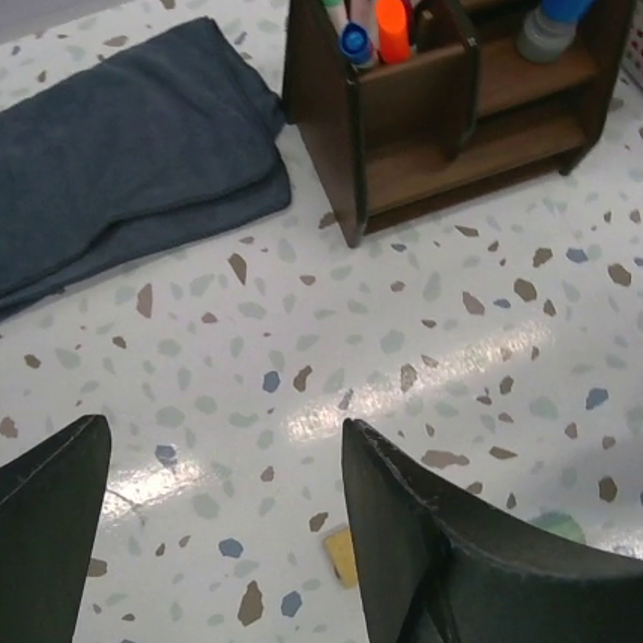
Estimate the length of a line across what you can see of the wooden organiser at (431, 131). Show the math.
Real size ≈ 22.6 cm
Edges: (286, 105), (607, 105)
Size in the image = 607 - 286 = 321 px
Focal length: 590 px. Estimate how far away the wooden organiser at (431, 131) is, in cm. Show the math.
Distance from the camera = focal length · real size / size in the image = 590 · 22.6 / 321 = 41.5 cm
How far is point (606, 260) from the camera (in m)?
0.431
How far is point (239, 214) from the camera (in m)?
0.450
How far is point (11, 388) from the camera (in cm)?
42.3
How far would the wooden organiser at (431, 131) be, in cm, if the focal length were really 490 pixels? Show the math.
Distance from the camera = focal length · real size / size in the image = 490 · 22.6 / 321 = 34.5 cm
